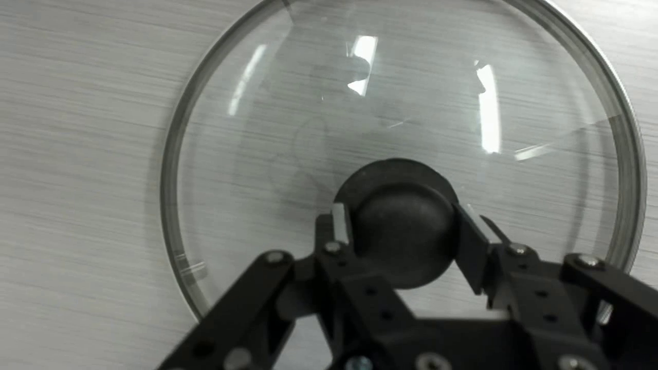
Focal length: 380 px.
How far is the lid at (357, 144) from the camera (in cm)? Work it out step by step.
Actual size ≈ 24.8 cm
Opposite edges: (163, 166), (633, 115)
Size in pixels = √((633 − 163)² + (166 − 115)²) = 473 px
Distance from the camera = focal length × actual size ÷ size in pixels = 380 × 24.8 ÷ 473 = 19.9 cm
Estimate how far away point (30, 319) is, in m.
0.267
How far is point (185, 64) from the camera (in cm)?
21.4
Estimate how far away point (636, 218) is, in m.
0.191
